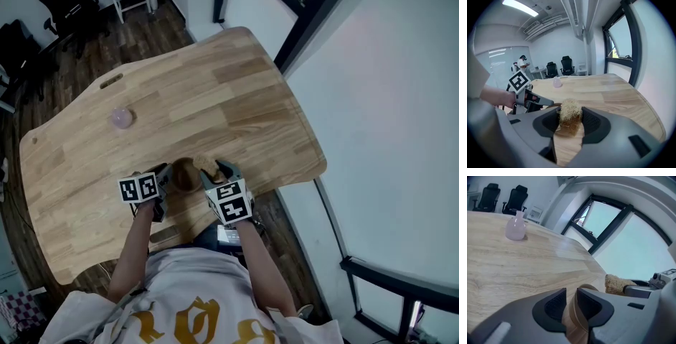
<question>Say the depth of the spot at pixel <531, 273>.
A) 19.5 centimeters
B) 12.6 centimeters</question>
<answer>B</answer>
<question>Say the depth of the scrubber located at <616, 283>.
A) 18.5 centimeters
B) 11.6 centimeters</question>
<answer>B</answer>
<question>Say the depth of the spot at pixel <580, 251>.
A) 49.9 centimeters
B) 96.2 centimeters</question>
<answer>A</answer>
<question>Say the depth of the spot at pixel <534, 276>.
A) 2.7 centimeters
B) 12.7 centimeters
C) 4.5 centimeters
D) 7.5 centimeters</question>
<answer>B</answer>
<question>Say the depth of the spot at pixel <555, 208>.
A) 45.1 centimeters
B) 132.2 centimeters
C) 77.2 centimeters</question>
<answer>B</answer>
